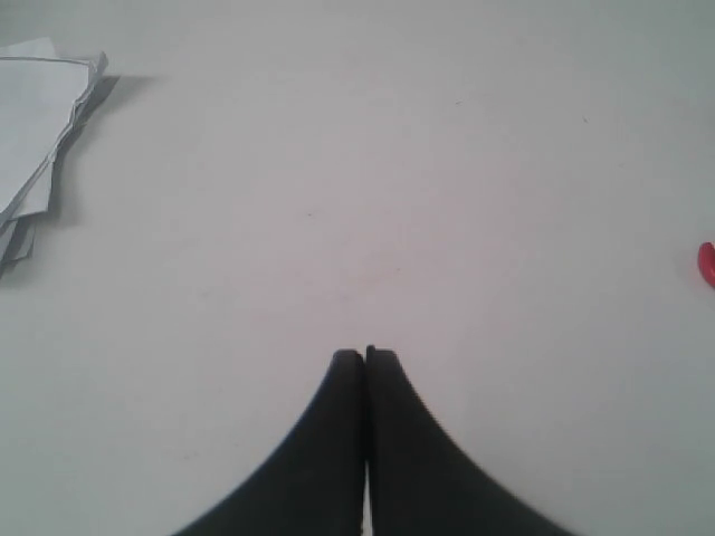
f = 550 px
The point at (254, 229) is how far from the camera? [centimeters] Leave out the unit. 31.3
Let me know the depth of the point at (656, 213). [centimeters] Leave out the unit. 31.0
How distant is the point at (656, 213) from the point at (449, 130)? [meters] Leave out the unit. 0.138
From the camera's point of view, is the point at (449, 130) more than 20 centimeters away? Yep
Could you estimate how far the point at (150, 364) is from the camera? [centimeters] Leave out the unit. 25.3
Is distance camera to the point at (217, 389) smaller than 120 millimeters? Nope
